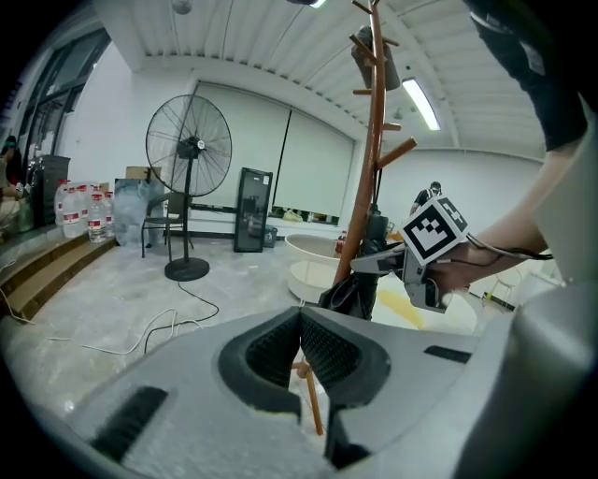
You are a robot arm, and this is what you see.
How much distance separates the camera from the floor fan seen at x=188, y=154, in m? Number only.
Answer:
0.838
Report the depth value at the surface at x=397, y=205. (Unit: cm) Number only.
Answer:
307.3
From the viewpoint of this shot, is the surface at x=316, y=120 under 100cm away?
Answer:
no
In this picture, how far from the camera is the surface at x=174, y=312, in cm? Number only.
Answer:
64.2
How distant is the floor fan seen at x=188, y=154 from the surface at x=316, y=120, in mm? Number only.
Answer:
2707
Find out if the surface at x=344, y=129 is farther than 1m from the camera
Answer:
yes
